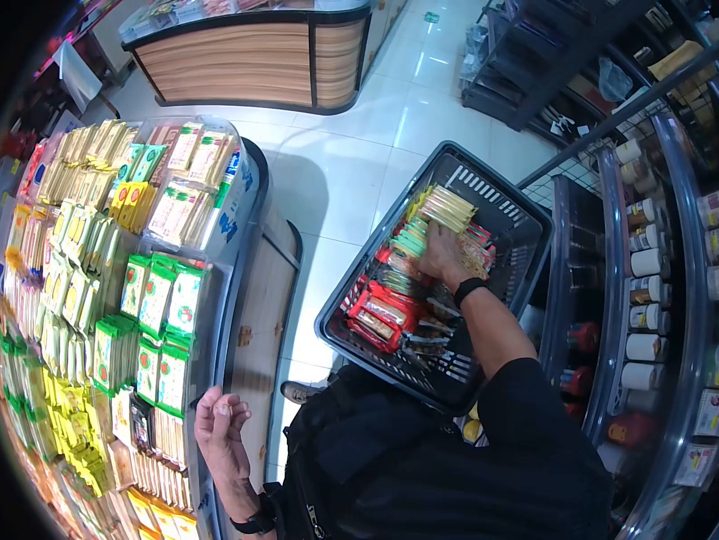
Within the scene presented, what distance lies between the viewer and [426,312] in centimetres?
61.9

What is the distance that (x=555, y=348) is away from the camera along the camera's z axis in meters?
0.523

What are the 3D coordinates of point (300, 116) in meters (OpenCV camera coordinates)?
(-0.377, -0.901, 1.445)

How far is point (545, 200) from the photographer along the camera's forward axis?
2.644ft

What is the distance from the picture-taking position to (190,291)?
44.5cm

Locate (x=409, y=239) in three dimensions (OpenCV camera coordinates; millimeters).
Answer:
(109, -68, 602)

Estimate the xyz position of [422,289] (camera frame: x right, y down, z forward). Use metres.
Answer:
(0.143, 0.045, 0.618)

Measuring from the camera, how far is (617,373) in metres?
0.318

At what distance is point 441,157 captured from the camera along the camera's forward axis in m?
0.539

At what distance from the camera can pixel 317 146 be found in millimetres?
1414

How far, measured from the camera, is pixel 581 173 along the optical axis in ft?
1.940

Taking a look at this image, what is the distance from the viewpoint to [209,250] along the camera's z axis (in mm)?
459

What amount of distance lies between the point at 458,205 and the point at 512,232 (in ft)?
0.552

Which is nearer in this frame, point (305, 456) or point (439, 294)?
point (305, 456)

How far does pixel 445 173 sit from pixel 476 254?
224mm

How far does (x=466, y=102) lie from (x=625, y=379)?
72.82 inches

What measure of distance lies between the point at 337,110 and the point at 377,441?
5.198 feet

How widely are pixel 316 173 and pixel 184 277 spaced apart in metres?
1.066

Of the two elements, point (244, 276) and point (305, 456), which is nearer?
point (305, 456)

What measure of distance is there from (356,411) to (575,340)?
1.777 ft
